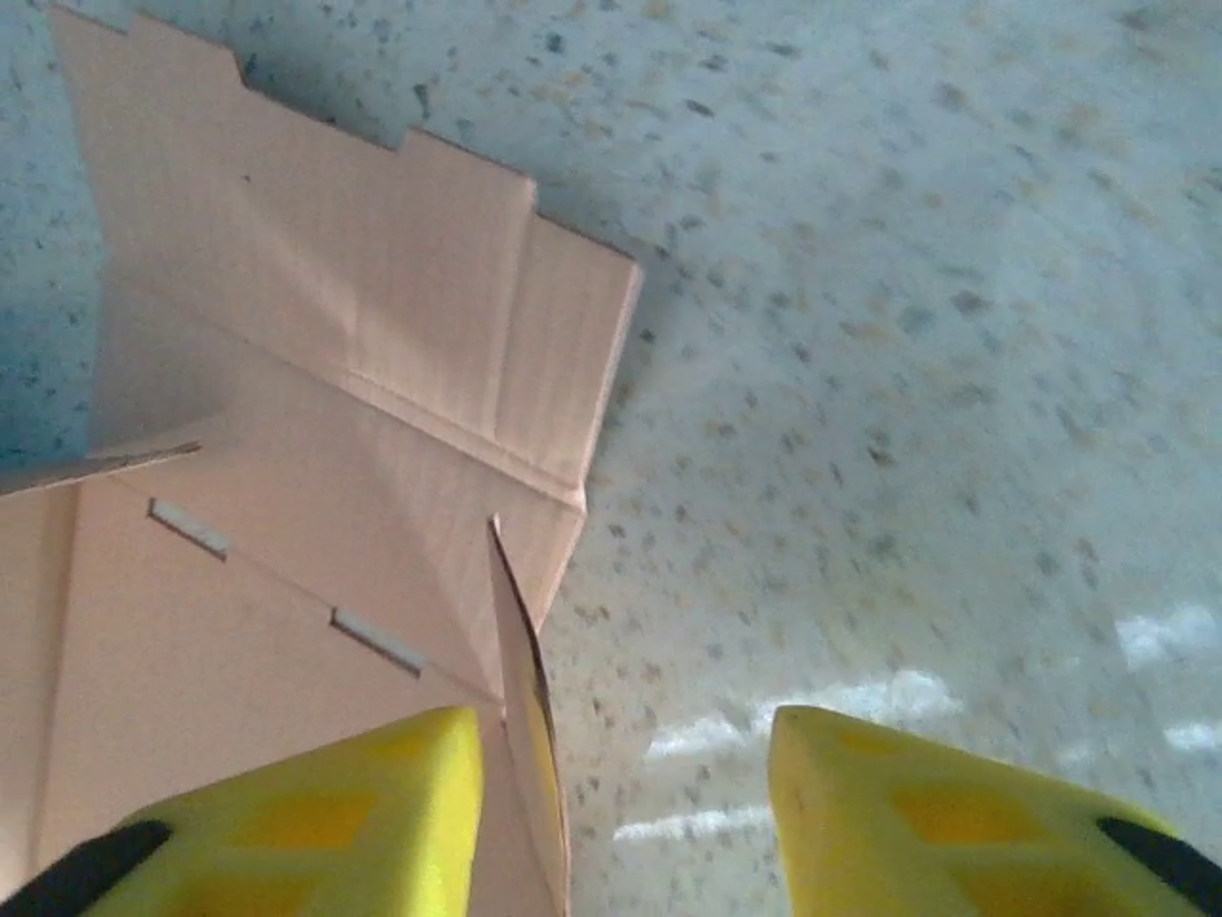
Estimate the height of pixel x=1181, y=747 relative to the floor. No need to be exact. Approx. 0 cm
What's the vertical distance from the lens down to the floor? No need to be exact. Approx. 11 cm
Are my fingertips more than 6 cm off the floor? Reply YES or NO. NO
